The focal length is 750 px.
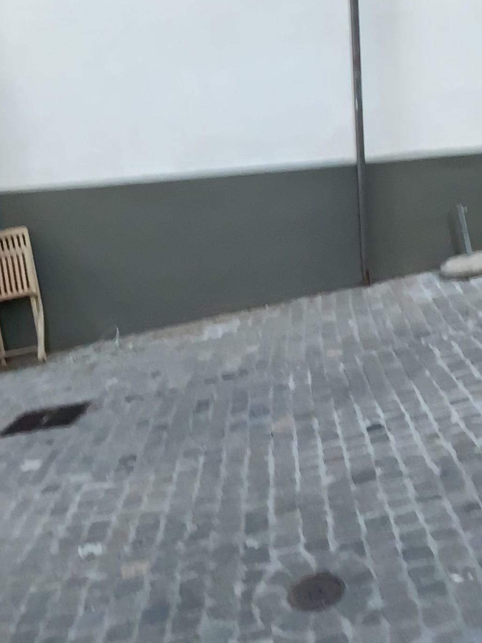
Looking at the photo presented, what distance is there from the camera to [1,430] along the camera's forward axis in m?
4.64

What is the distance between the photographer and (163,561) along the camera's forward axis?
2758 millimetres

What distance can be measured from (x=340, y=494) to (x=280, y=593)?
0.58 m

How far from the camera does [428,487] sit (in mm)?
2790

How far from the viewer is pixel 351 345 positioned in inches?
183

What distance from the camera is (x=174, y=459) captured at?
3.60 meters

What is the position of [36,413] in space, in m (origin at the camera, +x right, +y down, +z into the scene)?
(-1.29, 0.58, 4.86)

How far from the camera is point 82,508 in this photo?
3334mm

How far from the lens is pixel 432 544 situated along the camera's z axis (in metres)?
2.46

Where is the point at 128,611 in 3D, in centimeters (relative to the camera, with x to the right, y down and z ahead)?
(-36, 94, 252)

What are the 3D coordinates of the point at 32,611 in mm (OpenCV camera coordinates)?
(-707, 984, 2656)

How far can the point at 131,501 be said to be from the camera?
10.8 ft

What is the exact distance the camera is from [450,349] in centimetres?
413
